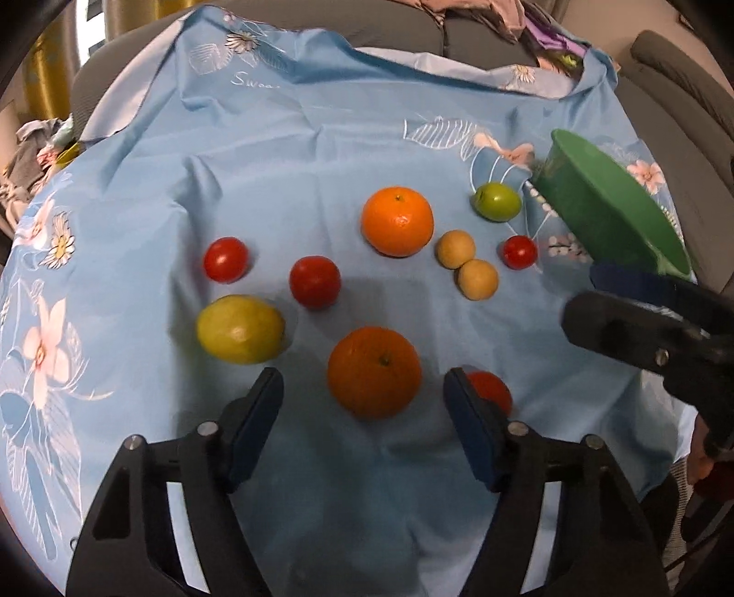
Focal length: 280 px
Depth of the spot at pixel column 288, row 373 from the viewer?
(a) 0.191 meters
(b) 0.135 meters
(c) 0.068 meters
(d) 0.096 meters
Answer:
b
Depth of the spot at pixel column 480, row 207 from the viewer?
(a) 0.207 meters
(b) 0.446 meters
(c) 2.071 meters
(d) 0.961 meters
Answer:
a
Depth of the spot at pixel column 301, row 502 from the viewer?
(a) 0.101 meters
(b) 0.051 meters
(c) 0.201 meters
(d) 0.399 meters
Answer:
a
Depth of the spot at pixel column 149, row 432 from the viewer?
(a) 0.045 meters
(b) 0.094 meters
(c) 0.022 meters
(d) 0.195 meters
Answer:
b
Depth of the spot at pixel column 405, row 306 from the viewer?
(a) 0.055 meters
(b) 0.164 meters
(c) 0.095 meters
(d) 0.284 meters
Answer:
b
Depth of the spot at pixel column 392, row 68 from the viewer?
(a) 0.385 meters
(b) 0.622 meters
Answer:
a
